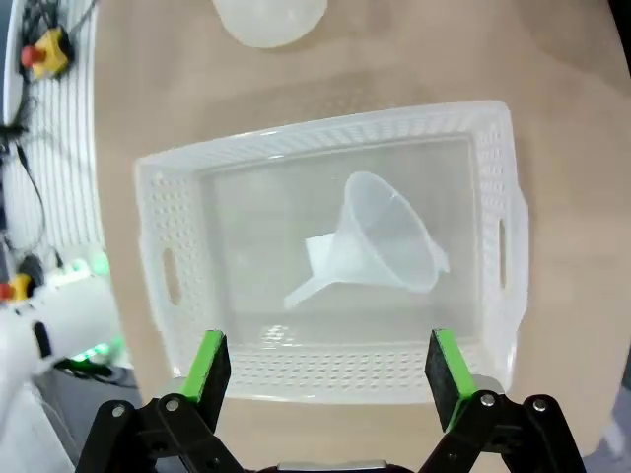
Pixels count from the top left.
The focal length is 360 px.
Comparing how far the surface at (x=380, y=226) and the surface at (x=100, y=346) are from the camera, the farther is the surface at (x=100, y=346).
Of the surface at (x=524, y=262) and the surface at (x=401, y=195), the more distant from the viewpoint is the surface at (x=401, y=195).
As far as I can tell, the surface at (x=494, y=418) is 8 cm from the camera.
Measured from the camera, the surface at (x=402, y=103) is 28 cm away.
The estimated distance from the surface at (x=380, y=226) to the surface at (x=401, y=195) is 3 cm.
